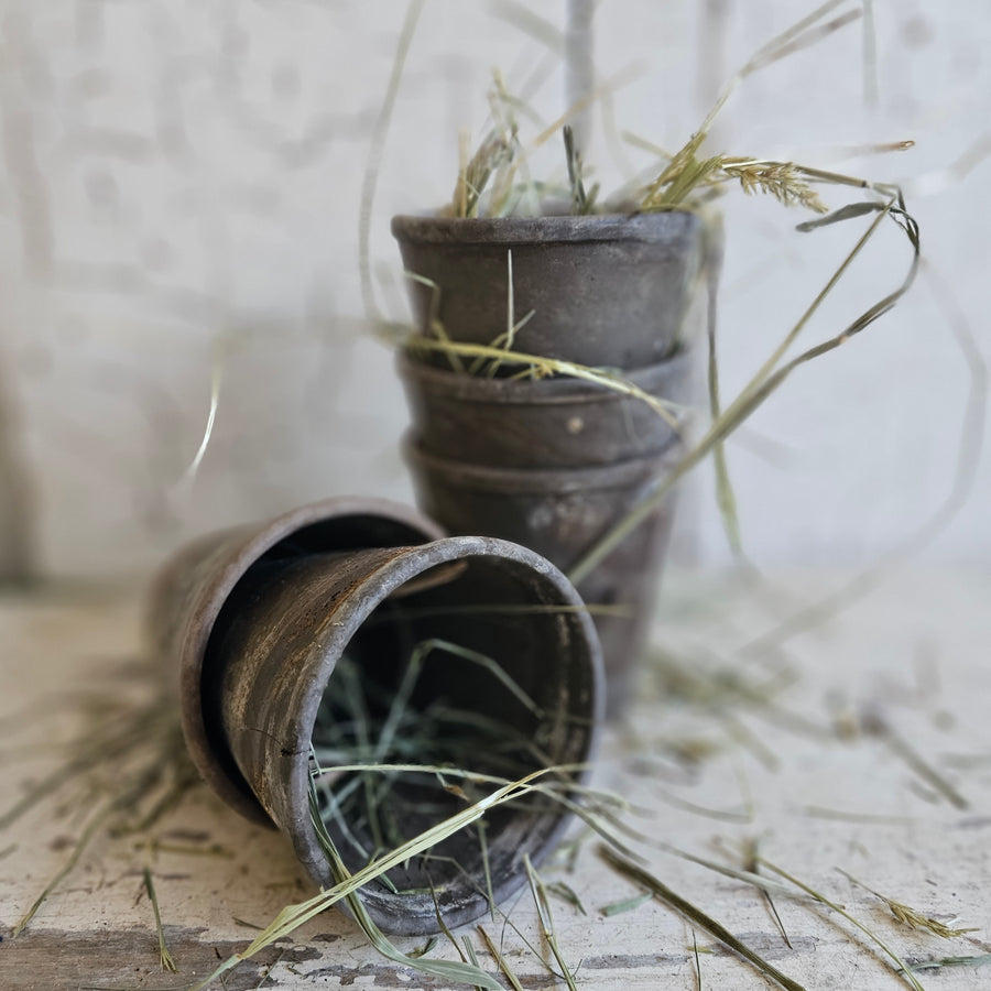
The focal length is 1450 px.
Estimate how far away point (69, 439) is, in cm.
56.6
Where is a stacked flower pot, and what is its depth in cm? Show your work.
Position in the image: (555, 418)
Edges: (529, 220), (612, 714)
Span in the image = √((612 - 529)² + (714 - 220)²) = 501 px
Real span ≈ 14.8 cm
Distance from the camera = focal length × real span / span in the image = 1450 × 14.8 / 501 = 42.8 cm
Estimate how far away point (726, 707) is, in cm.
49.9
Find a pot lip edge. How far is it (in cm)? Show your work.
Position in the image: (362, 611)
Edges: (290, 757), (567, 578)
Span in the image = √((567 - 290)² + (757 - 578)²) = 330 px
Real span ≈ 8.4 cm
Distance from the camera = focal length × real span / span in the image = 1450 × 8.4 / 330 = 36.9 cm
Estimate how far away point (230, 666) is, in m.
0.395
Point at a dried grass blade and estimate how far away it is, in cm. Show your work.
Position in the image: (760, 389)
Edges: (572, 580), (915, 224)
Span in the image = √((915 - 572)² + (580 - 224)²) = 494 px
Real span ≈ 14.5 cm
Distance from the camera = focal length × real span / span in the image = 1450 × 14.5 / 494 = 42.6 cm
